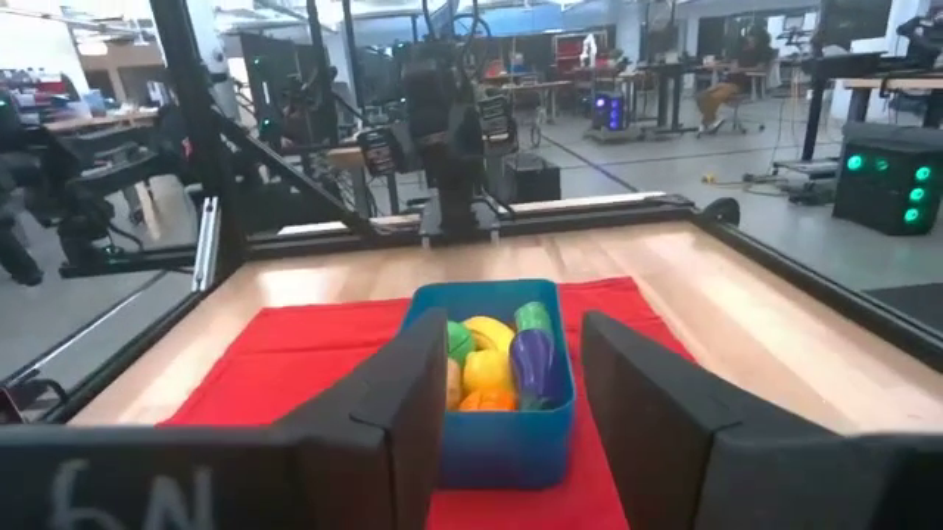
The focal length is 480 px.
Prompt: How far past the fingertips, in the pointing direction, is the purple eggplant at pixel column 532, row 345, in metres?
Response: Approximately 0.200 metres

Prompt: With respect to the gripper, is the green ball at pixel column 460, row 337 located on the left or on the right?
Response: Left

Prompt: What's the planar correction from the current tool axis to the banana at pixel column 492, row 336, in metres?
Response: 0.008 metres to the right; 0.147 metres down

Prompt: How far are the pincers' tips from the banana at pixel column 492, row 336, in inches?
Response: Approximately 11.9 inches

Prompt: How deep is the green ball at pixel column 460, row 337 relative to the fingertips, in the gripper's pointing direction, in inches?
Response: Approximately 9.9 inches

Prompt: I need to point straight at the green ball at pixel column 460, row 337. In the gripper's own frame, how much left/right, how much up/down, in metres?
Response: 0.019 metres to the left; 0.142 metres down

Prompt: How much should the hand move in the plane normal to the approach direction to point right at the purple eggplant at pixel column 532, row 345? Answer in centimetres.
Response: 3.3 centimetres to the right; 11.8 centimetres down

